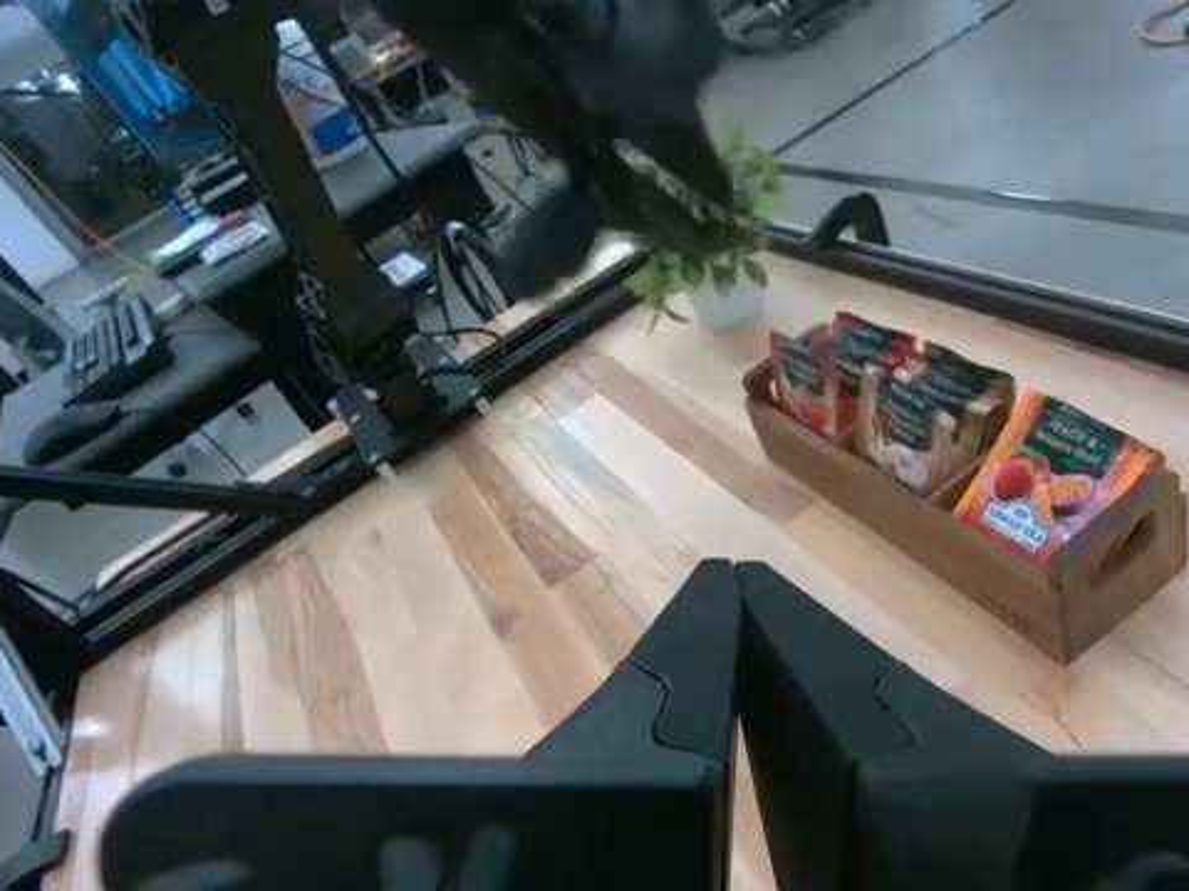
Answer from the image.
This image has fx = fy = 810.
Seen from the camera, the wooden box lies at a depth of 33.5cm.
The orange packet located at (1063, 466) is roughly 5.7cm across.
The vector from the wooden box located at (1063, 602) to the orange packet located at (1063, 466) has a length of 6.1cm.
